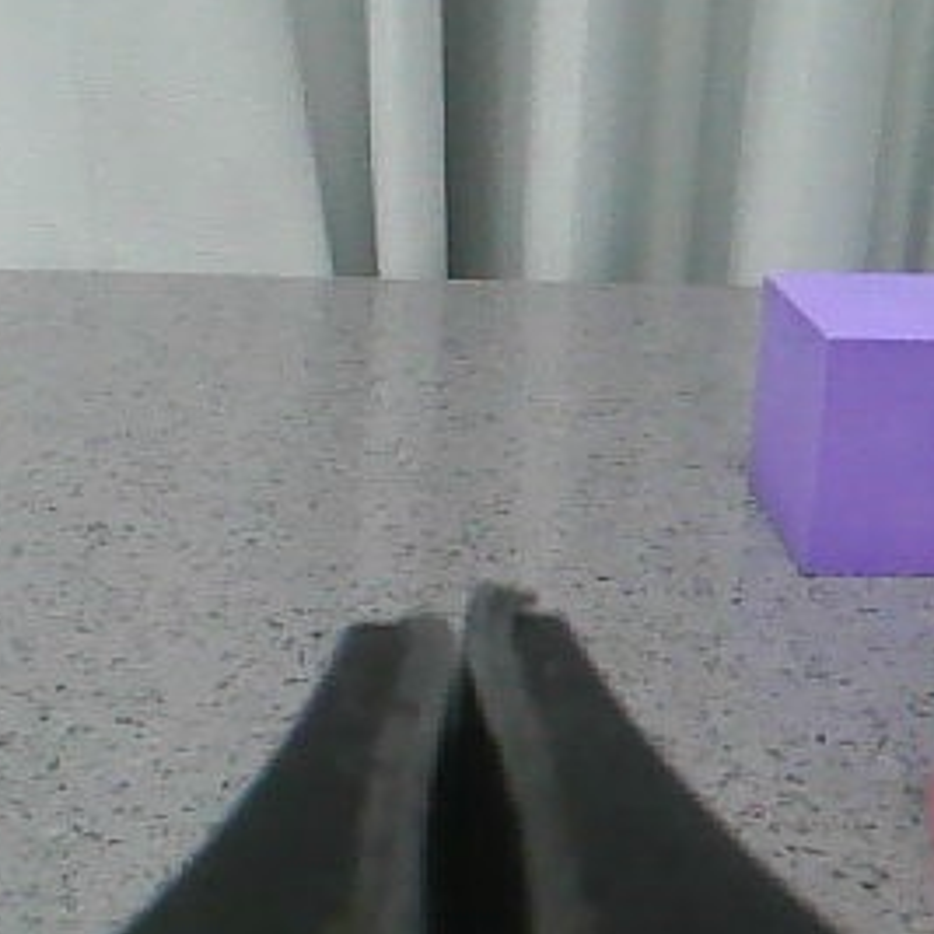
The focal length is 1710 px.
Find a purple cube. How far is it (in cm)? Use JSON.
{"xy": [918, 393], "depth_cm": 39.9}
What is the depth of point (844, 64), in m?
0.65
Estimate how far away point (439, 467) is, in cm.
47.3
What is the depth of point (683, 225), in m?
0.69
